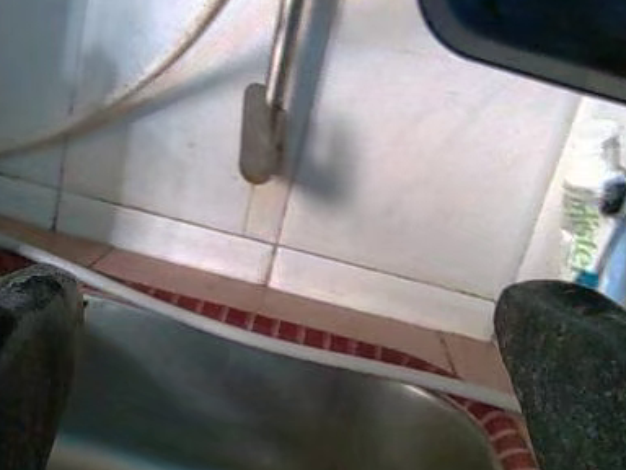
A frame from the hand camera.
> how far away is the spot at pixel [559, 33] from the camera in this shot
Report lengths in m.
0.46 metres
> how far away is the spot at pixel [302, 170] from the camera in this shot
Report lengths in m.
0.53 metres
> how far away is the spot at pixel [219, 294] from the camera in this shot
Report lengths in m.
0.51 metres
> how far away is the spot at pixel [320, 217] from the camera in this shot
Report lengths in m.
0.54 metres
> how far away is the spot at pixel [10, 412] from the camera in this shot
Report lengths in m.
0.07 metres
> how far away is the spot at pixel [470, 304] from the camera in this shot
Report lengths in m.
0.55 metres
